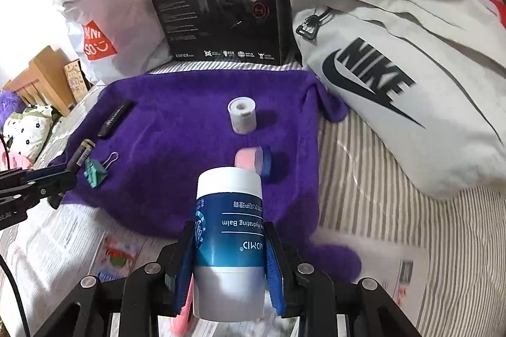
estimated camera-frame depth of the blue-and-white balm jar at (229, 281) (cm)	8.8
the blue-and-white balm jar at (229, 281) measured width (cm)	3.3
